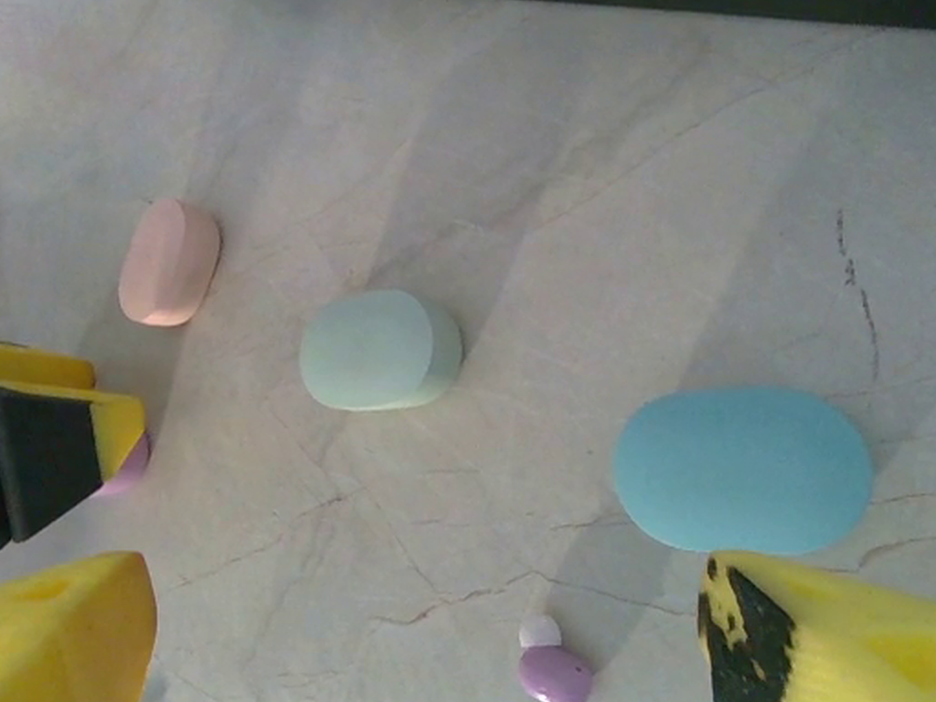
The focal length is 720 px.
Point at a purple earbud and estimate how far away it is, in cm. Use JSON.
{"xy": [554, 673], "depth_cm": 20.5}
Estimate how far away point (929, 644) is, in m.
0.07
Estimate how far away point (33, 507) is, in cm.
26.8
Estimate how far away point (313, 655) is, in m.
0.27
